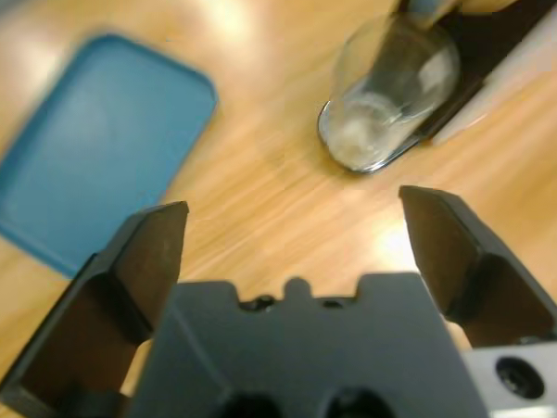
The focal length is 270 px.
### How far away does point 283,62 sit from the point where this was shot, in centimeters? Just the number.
30.7

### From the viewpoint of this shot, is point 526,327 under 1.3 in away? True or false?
False.

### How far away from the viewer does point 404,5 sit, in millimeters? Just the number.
186

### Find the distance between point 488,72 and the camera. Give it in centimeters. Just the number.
17.0

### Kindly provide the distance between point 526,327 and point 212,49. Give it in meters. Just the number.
0.349

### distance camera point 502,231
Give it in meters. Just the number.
0.260

